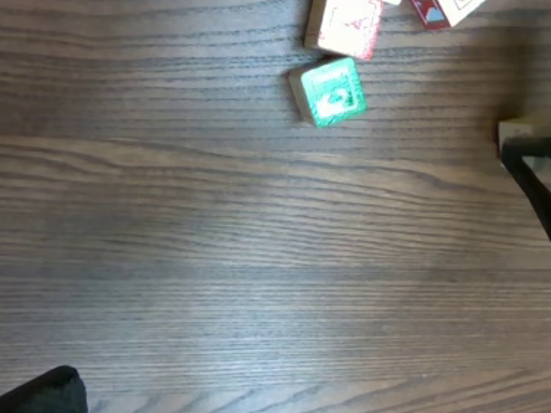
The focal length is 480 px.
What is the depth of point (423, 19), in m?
0.271
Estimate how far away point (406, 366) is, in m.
0.357
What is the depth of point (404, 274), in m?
0.331
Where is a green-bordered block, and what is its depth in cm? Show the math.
Pixel: (323, 84)
Edge pixels: (319, 65), (337, 121)
Size in pixels = √((337 - 319)² + (121 - 65)²) = 59 px
True size ≈ 2.9 cm
Depth = focal length · true size / size in pixels = 480 · 2.9 / 59 = 23.6 cm
